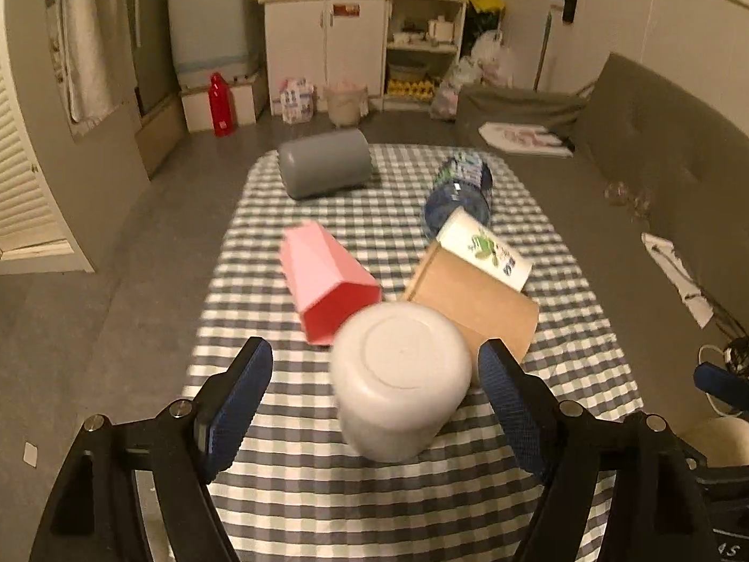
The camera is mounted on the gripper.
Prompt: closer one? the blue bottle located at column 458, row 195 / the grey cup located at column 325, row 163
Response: The blue bottle.

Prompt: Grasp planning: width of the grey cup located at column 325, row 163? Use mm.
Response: 76 millimeters.

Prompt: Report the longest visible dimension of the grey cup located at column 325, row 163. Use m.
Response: 0.108 meters.

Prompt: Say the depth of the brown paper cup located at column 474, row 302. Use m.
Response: 0.193 meters.

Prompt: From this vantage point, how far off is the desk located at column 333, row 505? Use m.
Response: 0.163 meters.

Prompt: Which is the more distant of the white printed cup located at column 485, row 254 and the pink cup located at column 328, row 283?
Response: The white printed cup.

